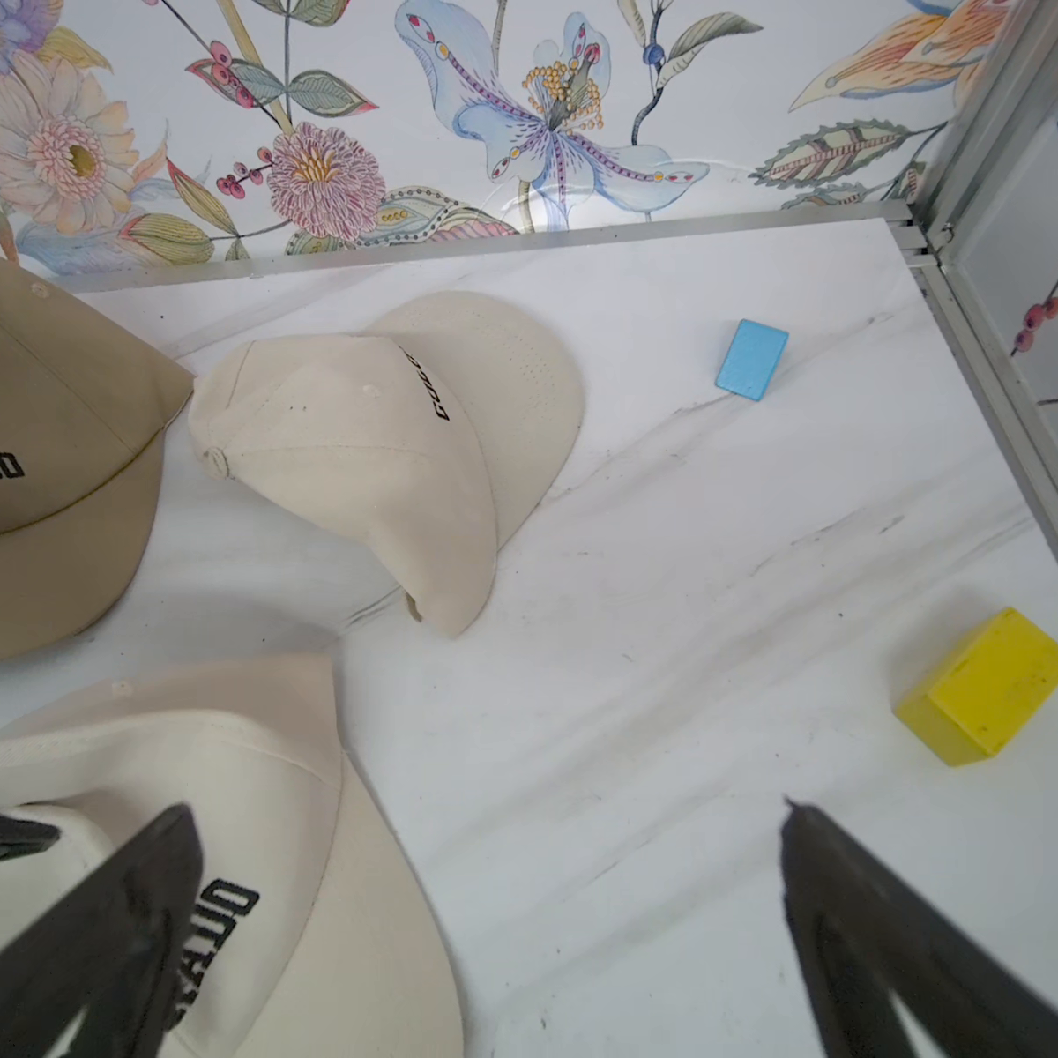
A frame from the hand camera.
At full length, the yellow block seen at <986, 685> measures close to 7 centimetres.
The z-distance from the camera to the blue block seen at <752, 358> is 36 centimetres.
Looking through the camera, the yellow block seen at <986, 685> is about 25 centimetres away.
